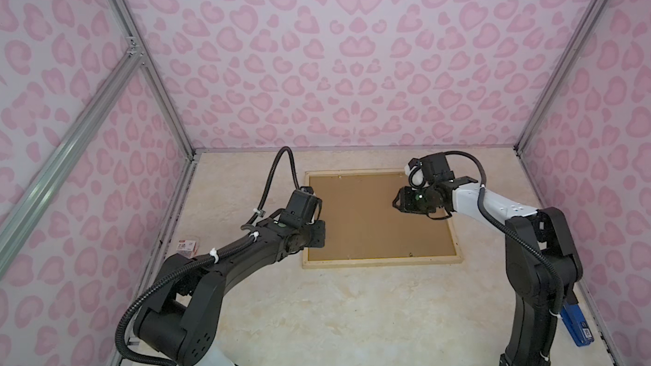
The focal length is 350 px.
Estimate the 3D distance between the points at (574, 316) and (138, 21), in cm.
131.3
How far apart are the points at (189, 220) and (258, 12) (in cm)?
62.3
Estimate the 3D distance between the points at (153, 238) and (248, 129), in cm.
45.3
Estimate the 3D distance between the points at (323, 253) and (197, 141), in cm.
64.5
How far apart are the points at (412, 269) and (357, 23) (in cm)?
67.9
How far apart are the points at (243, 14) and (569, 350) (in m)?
1.157
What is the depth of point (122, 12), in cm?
86.1
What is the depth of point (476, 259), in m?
0.960
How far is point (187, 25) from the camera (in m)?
0.925
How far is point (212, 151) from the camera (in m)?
1.245
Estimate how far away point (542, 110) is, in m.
1.111
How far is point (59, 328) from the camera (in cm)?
70.9
